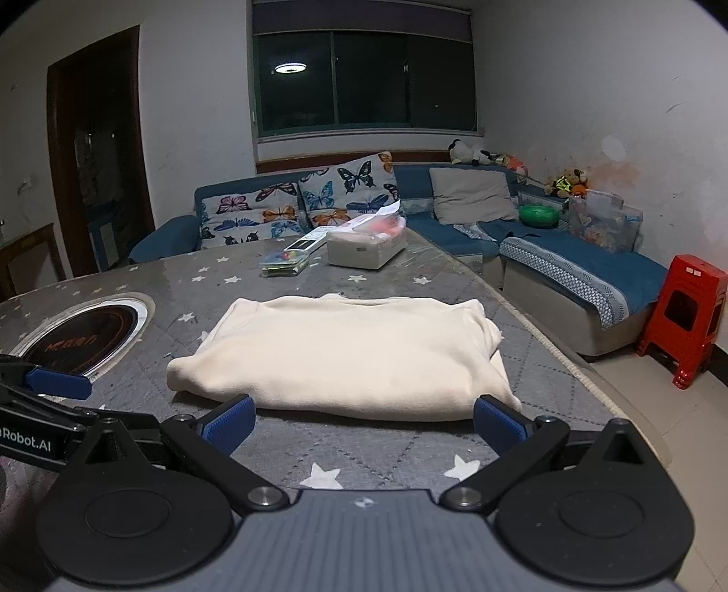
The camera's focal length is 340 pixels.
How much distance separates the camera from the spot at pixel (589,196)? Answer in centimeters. 155 cm
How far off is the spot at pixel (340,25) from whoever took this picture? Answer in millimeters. 2163 mm
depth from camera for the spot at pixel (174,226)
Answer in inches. 64 in
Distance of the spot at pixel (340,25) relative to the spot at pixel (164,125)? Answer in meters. 1.77 m
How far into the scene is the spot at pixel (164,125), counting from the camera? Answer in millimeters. 1730 mm
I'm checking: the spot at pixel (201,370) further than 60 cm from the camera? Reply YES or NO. NO
